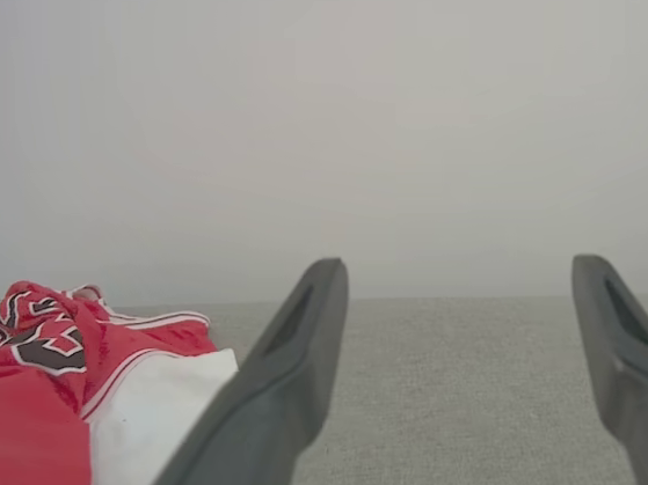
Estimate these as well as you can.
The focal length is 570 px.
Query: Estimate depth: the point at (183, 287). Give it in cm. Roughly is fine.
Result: 69cm
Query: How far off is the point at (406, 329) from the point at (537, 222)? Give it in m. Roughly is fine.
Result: 0.30m
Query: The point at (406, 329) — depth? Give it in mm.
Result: 421mm
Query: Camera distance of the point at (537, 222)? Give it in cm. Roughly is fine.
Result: 64cm
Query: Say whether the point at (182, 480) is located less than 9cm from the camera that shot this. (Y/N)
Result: Y
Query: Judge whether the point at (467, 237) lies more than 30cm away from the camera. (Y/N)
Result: Y
